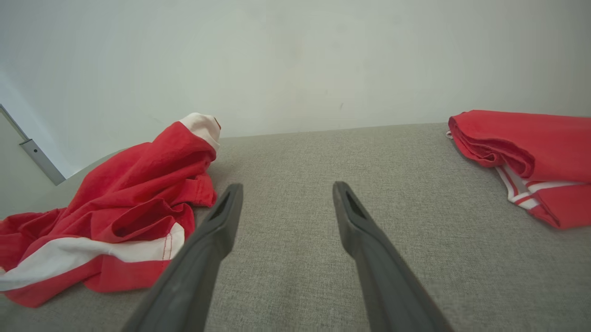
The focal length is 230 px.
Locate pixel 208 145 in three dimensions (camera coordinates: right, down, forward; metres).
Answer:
(-0.097, -0.022, 0.256)

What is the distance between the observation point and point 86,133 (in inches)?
30.58

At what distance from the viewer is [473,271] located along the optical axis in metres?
0.151

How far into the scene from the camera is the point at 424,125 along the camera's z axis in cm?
35.5

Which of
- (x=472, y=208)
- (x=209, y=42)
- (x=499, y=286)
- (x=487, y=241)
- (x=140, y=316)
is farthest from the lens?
(x=209, y=42)

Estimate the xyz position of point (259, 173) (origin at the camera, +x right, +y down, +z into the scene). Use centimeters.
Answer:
(-4.6, 1.2, 29.5)

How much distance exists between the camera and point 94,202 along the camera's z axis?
212 mm

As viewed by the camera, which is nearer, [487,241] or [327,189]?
[487,241]

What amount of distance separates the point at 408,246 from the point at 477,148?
5.96 inches

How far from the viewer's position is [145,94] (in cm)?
62.8

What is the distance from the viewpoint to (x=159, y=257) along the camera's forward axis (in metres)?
0.187

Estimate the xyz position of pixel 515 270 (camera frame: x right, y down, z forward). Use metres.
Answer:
(0.148, 0.071, 0.146)

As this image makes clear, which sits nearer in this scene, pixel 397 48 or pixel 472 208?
pixel 472 208

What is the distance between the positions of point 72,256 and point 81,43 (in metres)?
0.696

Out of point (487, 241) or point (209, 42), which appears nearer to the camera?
point (487, 241)

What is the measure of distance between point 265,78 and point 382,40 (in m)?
0.256

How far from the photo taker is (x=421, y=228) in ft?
0.610

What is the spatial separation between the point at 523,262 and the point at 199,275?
0.206 m

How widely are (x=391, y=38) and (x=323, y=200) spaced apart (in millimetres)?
368

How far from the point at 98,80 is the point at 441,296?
0.902 meters

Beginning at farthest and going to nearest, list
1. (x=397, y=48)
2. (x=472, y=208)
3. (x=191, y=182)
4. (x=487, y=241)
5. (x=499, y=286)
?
(x=397, y=48)
(x=191, y=182)
(x=472, y=208)
(x=487, y=241)
(x=499, y=286)

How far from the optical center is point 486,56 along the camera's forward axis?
0.400 meters

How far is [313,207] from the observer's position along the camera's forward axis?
22.6 centimetres
